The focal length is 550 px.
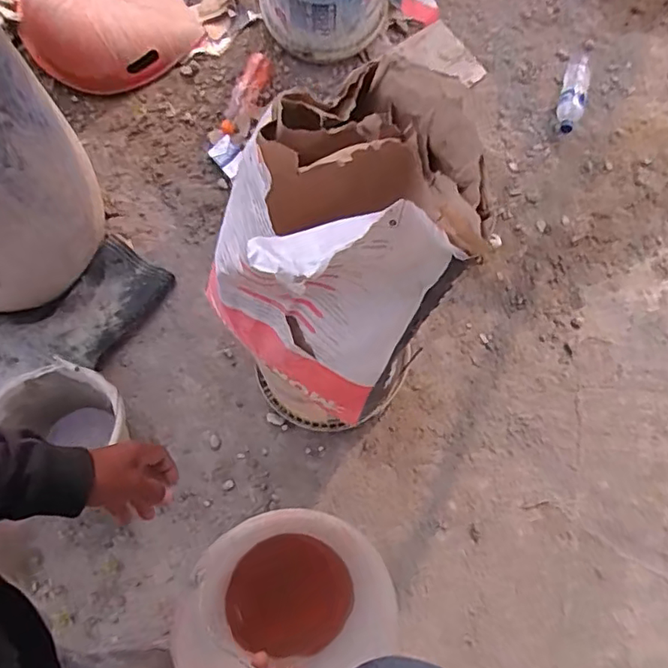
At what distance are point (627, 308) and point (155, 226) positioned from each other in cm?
117.1

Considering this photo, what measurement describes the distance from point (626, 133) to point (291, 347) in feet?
3.92

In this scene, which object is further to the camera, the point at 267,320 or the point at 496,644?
the point at 496,644

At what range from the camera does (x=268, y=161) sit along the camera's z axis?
0.53 m

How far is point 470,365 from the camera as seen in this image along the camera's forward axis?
1.27m

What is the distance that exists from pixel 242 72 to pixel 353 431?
0.90m

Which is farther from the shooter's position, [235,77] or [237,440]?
[235,77]

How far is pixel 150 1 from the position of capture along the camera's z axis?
4.686 ft

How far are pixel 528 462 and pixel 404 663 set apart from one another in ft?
2.79

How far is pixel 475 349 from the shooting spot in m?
1.29

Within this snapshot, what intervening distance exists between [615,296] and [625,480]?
1.459 ft

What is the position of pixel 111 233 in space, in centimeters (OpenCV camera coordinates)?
(-53.3, -23.8, 133.8)

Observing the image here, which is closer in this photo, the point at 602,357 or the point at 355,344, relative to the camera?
the point at 355,344

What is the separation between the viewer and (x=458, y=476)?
1214 mm

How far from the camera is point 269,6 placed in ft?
4.37

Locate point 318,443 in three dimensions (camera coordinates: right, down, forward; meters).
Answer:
(-0.033, 0.246, 1.217)

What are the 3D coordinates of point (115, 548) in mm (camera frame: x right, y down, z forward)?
(-468, 463, 1167)

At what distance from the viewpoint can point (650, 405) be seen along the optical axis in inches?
51.06

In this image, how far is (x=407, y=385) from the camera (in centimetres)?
124.6

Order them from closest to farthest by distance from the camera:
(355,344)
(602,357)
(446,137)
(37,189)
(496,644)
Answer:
1. (446,137)
2. (355,344)
3. (37,189)
4. (496,644)
5. (602,357)

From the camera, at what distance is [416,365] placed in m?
1.27

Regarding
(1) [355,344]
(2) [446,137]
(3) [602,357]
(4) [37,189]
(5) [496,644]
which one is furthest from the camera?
(3) [602,357]

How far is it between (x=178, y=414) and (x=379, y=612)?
2.452 feet
